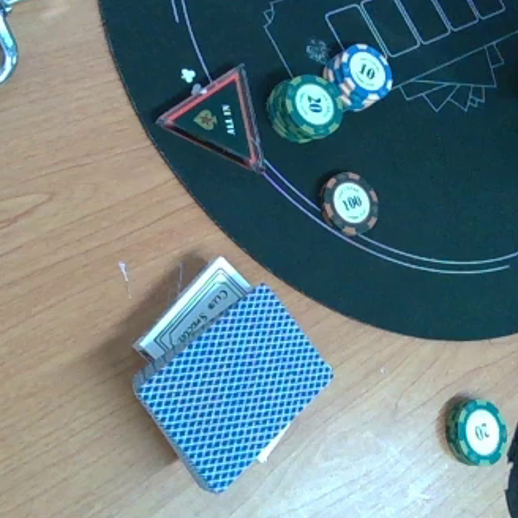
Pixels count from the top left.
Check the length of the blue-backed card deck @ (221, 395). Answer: About 8.7cm.
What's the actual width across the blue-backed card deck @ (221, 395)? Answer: About 6.2cm.
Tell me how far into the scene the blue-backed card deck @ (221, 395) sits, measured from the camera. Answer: About 29.6cm.
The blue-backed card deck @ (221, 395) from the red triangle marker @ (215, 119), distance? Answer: About 16.1cm.
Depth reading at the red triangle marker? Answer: About 36.5cm.
